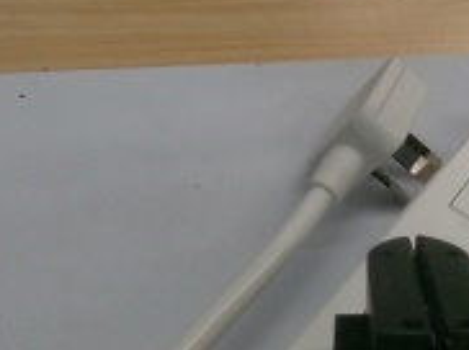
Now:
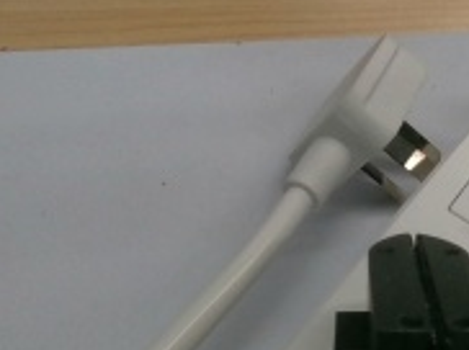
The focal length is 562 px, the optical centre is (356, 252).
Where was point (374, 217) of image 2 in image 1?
[382, 216]
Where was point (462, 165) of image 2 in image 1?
[460, 169]
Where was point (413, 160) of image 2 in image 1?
[417, 166]
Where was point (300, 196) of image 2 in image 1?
[321, 195]
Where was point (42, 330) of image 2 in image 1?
[97, 310]
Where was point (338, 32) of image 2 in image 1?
[346, 54]
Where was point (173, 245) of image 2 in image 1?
[208, 239]
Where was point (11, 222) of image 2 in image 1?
[66, 218]
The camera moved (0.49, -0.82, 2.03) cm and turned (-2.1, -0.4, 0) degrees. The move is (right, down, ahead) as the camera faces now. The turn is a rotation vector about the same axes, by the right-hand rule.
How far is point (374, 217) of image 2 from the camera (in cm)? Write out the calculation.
In image 1: (382, 216)
Lens distortion: small
Without the rotation = (382, 216) rotated by (2.1, 0.4, 0) degrees = (386, 195)
Shift in y = 195 - 217 = -22 px
Pixels from centre = 195 - 252 = -57 px
Depth = (focal length × move down - pixels from centre × move ahead) / shift = (562 × (-0.82) - (-57) × 2.03) / (-22) = (-460.84 - (-115.71)) / (-22) = -345.13 / (-22) = 15.7 cm
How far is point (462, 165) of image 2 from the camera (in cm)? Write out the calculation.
In image 1: (460, 169)
Lens distortion: small
Without the rotation = (460, 169) rotated by (2.1, 0.4, 0) degrees = (465, 148)
Shift in y = 148 - 165 = -17 px
Pixels from centre = 148 - 252 = -104 px
Depth = (focal length × move down - pixels from centre × move ahead) / shift = (562 × (-0.82) - (-104) × 2.03) / (-17) = (-460.84 - (-211.12)) / (-17) = -249.72 / (-17) = 14.7 cm
